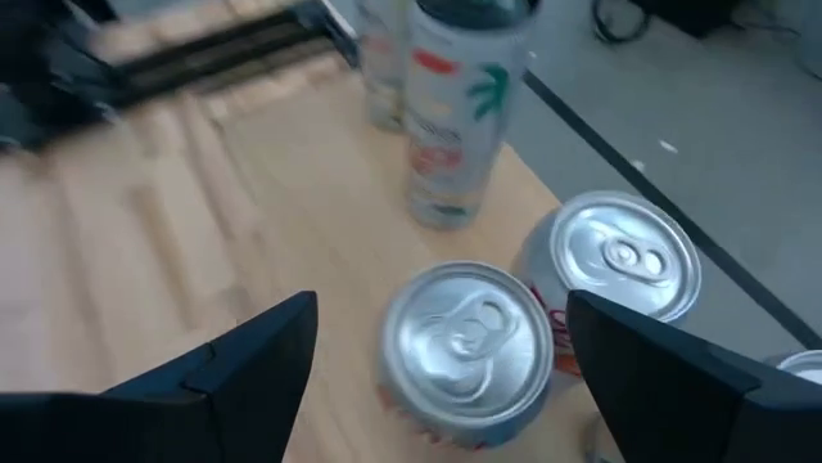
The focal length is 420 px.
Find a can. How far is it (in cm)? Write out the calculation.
Pixel: (466, 355)
Endpoints: (382, 337), (549, 371)
Span in the image = √((549 - 382)² + (371 - 337)²) = 170 px
Physical span ≈ 5.7 cm
Distance = focal length · physical span / span in the image = 420 · 5.7 / 170 = 14.1 cm
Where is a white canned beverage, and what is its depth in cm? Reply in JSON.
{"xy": [466, 45], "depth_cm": 16.7}
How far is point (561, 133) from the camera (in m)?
1.68
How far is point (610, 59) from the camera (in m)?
1.90
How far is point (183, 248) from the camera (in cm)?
45.0
